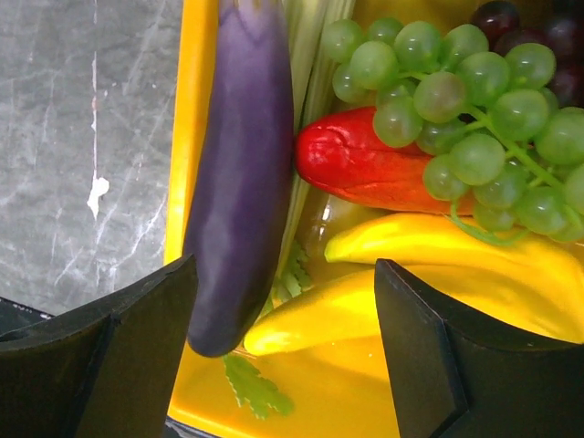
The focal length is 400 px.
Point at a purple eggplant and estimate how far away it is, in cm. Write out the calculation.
Position in the image: (235, 224)
Edge pixels: (198, 172), (290, 185)
Span in the image = √((290 − 198)² + (185 − 172)²) = 93 px
Real span ≈ 4.2 cm
Depth = focal length × real span ÷ span in the image = 400 × 4.2 ÷ 93 = 18.1 cm
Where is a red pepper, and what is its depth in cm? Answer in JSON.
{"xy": [362, 171], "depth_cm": 17.7}
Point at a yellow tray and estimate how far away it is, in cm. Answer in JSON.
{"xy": [332, 378], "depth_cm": 28.0}
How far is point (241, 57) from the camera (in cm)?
15.9
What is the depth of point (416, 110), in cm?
14.9
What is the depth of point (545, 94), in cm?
14.4
